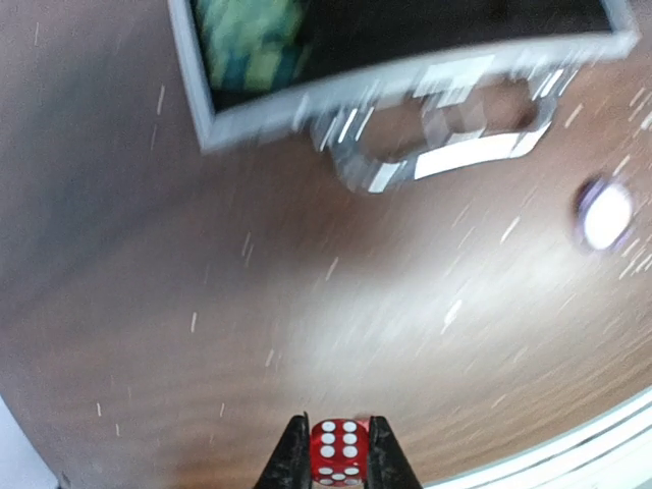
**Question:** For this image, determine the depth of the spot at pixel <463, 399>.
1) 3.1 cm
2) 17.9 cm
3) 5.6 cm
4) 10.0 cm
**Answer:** 2)

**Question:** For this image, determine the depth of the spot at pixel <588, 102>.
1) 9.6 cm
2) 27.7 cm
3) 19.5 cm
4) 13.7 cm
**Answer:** 4)

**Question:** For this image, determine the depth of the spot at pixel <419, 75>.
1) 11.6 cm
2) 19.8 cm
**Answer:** 1)

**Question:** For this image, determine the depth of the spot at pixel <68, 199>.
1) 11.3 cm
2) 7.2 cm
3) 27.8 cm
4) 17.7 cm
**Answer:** 4)

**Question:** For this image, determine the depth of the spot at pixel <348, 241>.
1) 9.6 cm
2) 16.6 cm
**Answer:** 2)

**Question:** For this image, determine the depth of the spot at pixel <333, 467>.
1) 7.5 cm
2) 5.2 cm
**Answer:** 1)

